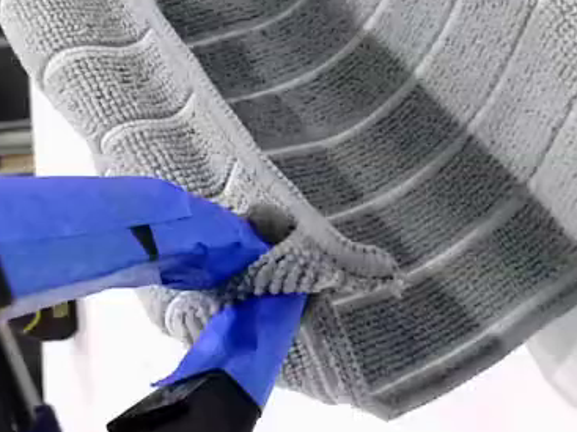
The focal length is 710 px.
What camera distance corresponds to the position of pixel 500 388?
0.729ft

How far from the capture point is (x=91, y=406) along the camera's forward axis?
2.674 feet

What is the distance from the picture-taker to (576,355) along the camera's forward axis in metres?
0.193

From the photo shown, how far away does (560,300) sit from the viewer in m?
0.162

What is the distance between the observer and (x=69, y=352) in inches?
34.26
